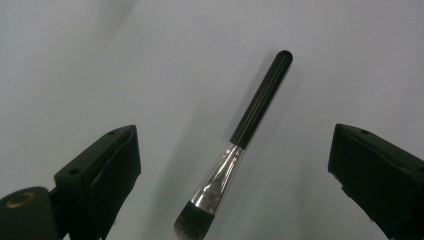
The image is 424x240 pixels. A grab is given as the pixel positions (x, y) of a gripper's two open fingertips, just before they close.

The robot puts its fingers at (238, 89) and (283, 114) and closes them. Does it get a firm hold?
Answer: Yes

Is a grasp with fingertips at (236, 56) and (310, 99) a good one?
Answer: Yes

